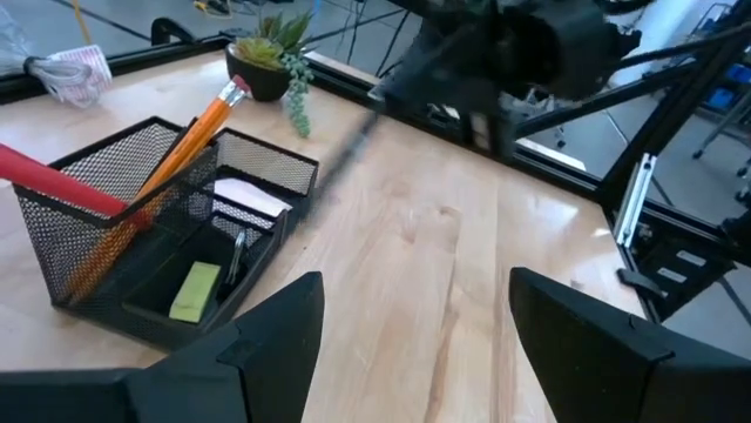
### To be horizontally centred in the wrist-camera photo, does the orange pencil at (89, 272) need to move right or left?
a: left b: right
b

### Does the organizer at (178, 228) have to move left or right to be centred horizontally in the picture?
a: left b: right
b

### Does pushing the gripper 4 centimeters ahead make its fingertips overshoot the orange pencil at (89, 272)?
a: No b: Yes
a

